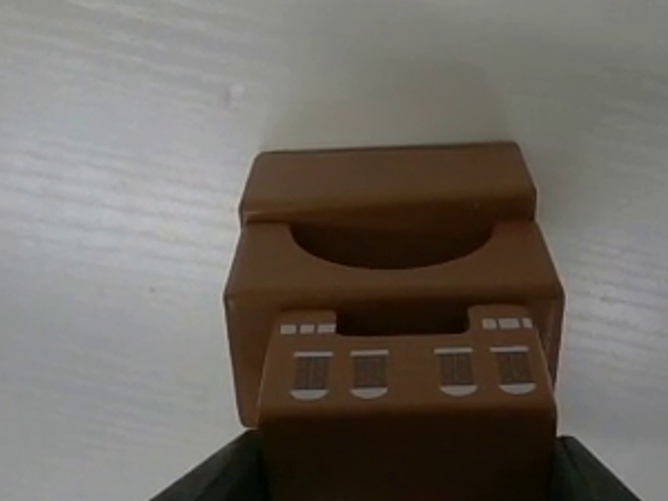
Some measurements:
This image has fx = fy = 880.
pixel (36, 413) depth (from camera) = 24 cm
pixel (462, 18) depth (from camera) = 19 cm
pixel (361, 136) depth (from camera) = 20 cm
pixel (112, 94) depth (from camera) = 20 cm
pixel (61, 292) depth (from camera) = 22 cm
pixel (435, 192) depth (from camera) = 17 cm
pixel (292, 417) distance from lens = 13 cm
